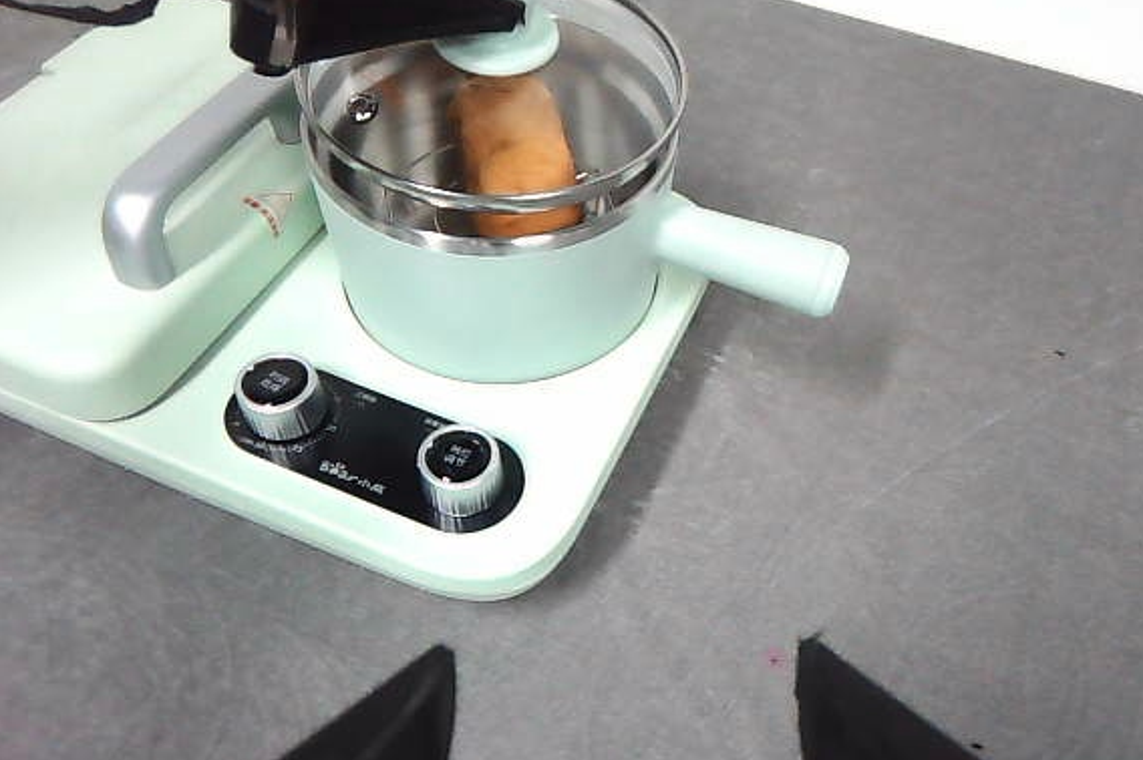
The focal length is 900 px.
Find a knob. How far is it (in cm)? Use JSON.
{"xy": [282, 399], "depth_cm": 37.0}
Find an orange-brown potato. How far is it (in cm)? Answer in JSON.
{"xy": [516, 147], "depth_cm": 37.3}
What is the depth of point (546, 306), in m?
0.37
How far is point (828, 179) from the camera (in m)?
0.59
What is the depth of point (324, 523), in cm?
36.3
